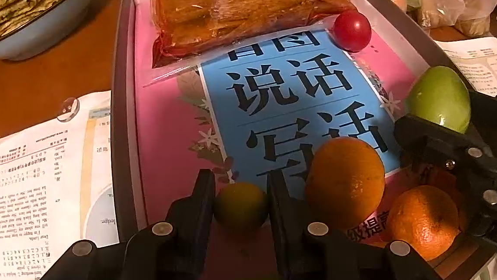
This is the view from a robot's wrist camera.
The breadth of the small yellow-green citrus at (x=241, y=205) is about 0.023 m.
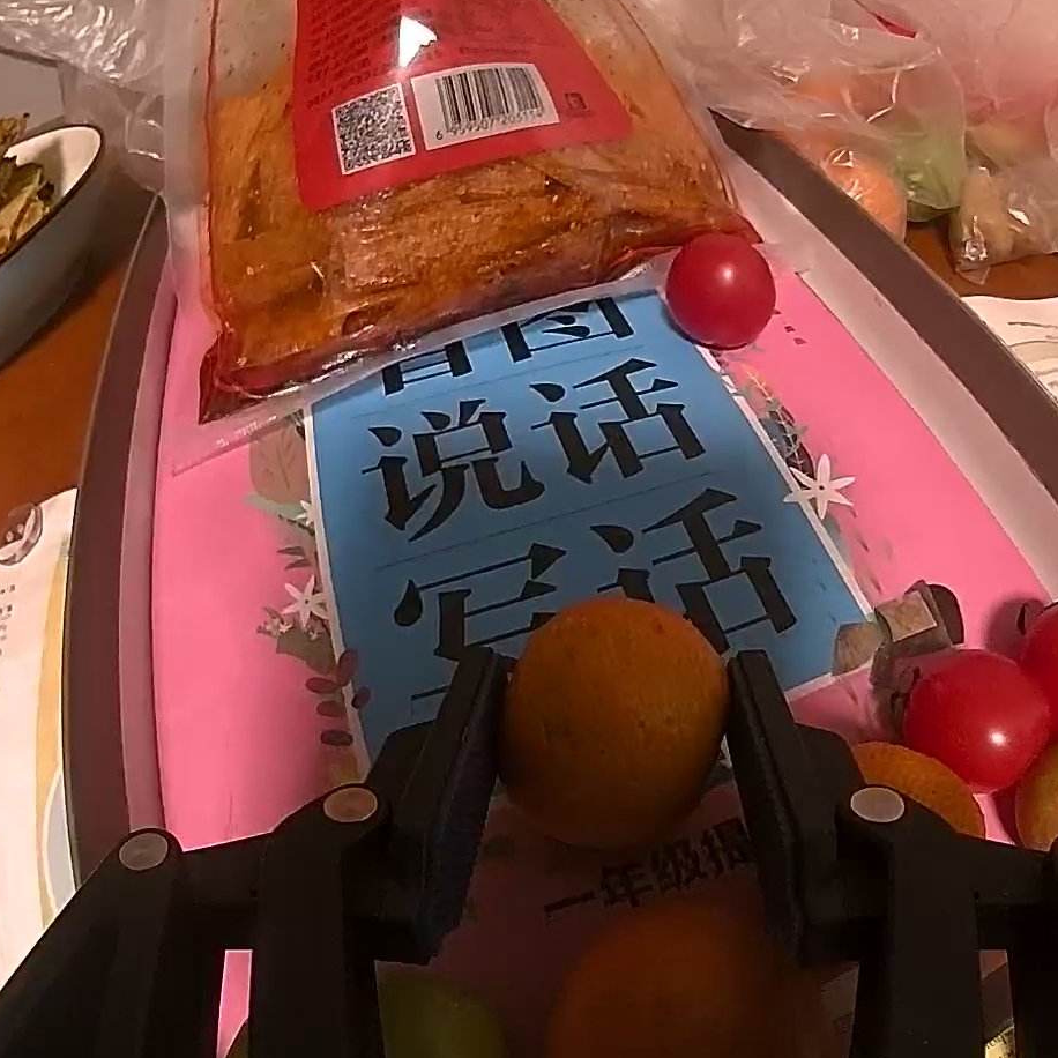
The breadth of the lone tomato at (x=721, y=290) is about 0.032 m.
